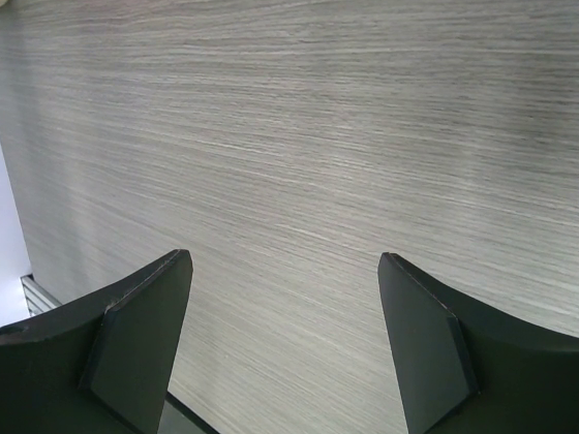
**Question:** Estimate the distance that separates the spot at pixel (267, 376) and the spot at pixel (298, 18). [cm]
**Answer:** 29.3 centimeters

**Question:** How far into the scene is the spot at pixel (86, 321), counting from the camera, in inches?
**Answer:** 3.1 inches

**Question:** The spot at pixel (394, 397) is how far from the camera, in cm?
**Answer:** 27.9 centimeters

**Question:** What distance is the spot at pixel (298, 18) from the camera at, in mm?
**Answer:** 238 millimeters

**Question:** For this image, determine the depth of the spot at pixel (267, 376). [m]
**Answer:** 0.367 meters

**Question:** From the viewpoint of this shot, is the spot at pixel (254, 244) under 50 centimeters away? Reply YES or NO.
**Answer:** YES

